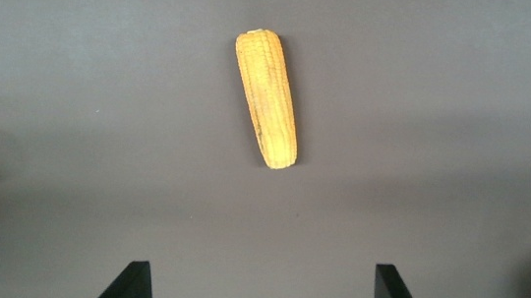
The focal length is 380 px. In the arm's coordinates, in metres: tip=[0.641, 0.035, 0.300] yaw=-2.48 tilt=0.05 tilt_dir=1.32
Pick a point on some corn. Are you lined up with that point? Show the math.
Corn: pixel (260, 49)
Going straight down, the gripper lands at: (289, 152)
Offset right in the picture ≈ -0.028 m
Offset up in the picture ≈ 0.113 m
Picture right, in the arm's axes = (cos(yaw), sin(yaw)) = (cos(-2.48), sin(-2.48)) = (-0.789, -0.614)
Picture up, in the arm's axes = (-sin(yaw), cos(yaw)) = (0.614, -0.789)
Move = offset right · picture right + offset up · picture up = -0.028 · (-0.789, -0.614) + 0.113 · (0.614, -0.789) = (0.091, -0.072) m
New position = tip + move = (0.641, 0.035) + (0.091, -0.072) = (0.732, -0.037) m
Length of the move = √(0.091² + (-0.072)²) = 0.116 m
Lined up (within 0.02 m)? 0.116 ≥ 0.02, so no
